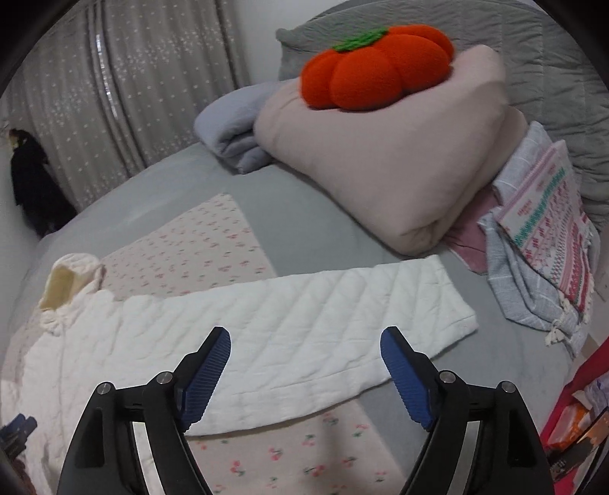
### Determine whether the spot at (368, 425) is positioned farther from the camera than the spot at (461, 272). Answer yes or no.
No.

### Determine whether the spot at (202, 325) is positioned farther from the camera than the spot at (283, 126). Answer yes or no.
No.

### Determine whether the sleeve located at (343, 316) is positioned farther from the camera than the spot at (347, 468). Answer yes or no.
Yes.

